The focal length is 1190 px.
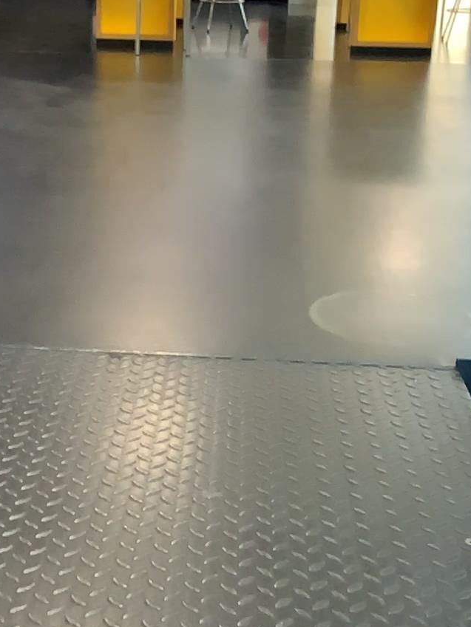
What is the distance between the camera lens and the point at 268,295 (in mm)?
2586

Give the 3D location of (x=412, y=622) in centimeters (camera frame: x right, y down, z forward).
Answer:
(21, 37, 145)

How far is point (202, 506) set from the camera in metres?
1.70

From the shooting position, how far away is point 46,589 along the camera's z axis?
1477mm

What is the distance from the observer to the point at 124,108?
4.66m

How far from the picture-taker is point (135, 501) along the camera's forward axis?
1704 mm

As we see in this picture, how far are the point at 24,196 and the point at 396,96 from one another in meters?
2.19

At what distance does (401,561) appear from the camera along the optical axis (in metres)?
1.58

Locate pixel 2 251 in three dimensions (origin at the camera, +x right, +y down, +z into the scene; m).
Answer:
(-0.56, -0.15, 2.81)

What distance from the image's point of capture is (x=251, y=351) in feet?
7.48

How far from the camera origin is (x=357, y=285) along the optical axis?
2.67 m

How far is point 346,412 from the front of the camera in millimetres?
2032

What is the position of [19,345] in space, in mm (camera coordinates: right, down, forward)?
(-411, 62, 2250)
